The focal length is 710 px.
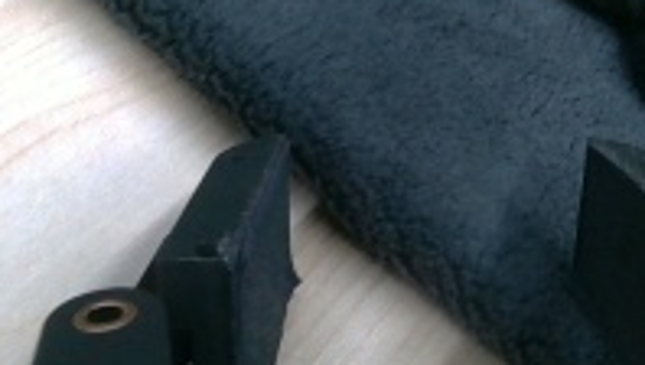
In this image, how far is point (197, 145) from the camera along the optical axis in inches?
4.33

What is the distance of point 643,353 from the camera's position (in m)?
0.08

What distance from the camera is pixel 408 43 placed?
11.3 cm

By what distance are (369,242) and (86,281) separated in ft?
0.14

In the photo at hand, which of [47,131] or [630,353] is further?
[47,131]

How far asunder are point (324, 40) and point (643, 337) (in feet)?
0.20

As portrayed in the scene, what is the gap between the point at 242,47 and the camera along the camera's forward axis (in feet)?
0.34

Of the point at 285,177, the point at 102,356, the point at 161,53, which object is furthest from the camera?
the point at 161,53

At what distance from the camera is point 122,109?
0.401 ft

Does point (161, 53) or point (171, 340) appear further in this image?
point (161, 53)

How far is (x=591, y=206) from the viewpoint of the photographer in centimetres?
9.0

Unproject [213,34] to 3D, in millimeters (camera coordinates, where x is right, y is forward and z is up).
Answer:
(-16, 104, 22)

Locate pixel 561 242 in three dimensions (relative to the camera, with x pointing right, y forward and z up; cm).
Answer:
(3.4, 9.8, -0.8)

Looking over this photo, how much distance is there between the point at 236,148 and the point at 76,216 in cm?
3.5

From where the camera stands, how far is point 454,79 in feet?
0.36

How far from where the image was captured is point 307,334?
10.9cm

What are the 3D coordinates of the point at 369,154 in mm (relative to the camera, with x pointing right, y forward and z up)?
(7, 100, 4)

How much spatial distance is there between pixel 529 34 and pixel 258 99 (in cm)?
5.1

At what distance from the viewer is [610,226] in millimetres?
85

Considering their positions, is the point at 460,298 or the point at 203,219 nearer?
the point at 203,219

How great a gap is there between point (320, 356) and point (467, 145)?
3.9 centimetres

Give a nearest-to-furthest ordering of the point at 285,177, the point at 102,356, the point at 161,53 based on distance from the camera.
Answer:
the point at 102,356
the point at 285,177
the point at 161,53
